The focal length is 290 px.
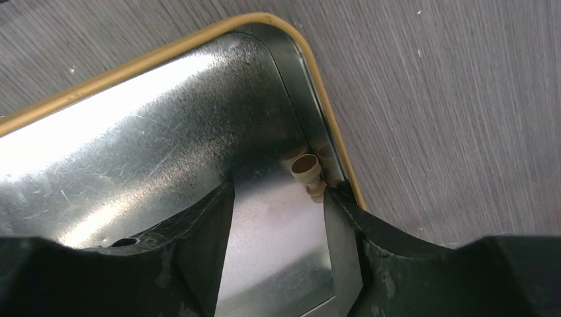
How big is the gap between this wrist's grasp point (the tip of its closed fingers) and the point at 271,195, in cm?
1.4

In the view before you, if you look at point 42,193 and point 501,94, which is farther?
point 501,94

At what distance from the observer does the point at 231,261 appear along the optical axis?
0.558ft

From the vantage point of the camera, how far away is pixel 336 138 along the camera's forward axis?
15.2 centimetres

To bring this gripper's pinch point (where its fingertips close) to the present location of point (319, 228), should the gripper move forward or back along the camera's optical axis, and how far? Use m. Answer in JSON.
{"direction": "forward", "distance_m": 0.032}

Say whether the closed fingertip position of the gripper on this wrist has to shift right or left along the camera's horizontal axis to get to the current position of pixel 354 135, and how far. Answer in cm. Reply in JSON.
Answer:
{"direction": "right", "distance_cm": 4.6}

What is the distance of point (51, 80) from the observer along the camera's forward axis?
0.12 meters

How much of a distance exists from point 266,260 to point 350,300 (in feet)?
0.32

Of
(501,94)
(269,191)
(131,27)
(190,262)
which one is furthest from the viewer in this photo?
(501,94)

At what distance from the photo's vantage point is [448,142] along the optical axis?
0.640 feet

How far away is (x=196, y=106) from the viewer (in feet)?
0.44

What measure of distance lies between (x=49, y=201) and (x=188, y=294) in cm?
9.6

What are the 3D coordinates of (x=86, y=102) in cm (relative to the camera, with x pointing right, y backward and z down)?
(-8.4, -12.1, -2.5)

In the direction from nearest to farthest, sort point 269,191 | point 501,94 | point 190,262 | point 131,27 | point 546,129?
point 190,262 < point 131,27 < point 269,191 < point 501,94 < point 546,129

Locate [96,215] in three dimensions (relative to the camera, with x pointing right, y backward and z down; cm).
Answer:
(-9.0, -13.7, 2.7)

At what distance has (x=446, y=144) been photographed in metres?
0.20

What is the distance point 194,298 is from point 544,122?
27.3 cm

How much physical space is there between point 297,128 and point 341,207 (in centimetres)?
5.8

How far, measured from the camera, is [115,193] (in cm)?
13.7

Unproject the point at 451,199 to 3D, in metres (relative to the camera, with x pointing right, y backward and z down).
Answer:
(0.128, -0.214, 0.030)

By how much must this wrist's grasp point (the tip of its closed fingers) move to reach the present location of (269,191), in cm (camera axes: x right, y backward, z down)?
(-0.4, -1.2, 0.1)

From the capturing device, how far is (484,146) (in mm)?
207

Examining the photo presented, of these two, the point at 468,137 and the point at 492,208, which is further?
the point at 492,208

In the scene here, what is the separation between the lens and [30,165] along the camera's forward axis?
12.3 cm

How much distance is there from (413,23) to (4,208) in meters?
0.22

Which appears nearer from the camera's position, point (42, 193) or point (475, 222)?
point (42, 193)

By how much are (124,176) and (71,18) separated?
0.226 ft
